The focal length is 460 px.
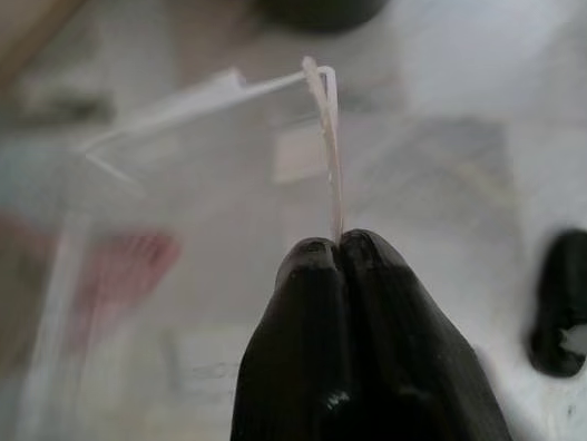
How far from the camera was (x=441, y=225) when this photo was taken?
631mm

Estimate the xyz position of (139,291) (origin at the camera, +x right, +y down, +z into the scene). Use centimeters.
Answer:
(-25.5, 11.7, 76.1)

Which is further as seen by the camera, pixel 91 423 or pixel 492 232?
pixel 91 423

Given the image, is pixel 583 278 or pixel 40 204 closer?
pixel 583 278

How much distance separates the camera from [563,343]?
0.60 m

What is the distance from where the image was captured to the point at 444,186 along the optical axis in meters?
0.63

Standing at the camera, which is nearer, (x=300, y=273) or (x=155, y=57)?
(x=300, y=273)

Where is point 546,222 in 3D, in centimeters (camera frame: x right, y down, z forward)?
(34.3, 0.2, 60.7)

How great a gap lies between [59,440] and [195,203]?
0.50 meters

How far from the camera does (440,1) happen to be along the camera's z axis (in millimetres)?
631

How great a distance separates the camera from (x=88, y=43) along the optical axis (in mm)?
831

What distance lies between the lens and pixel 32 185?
2.736ft

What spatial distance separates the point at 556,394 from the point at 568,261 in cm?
18.1

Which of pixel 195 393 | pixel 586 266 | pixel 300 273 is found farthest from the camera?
pixel 195 393

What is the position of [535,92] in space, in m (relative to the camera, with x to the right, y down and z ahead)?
(0.330, -0.174, 0.610)

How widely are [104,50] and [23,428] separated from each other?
697 mm

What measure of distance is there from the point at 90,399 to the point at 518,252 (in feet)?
2.40

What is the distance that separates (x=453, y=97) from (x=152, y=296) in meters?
0.56

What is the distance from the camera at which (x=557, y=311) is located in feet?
1.98

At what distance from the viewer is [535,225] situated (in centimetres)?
60.9

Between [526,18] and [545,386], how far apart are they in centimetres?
50.4

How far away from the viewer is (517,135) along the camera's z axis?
0.61 m

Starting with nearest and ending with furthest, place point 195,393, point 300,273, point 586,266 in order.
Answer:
point 300,273 → point 586,266 → point 195,393
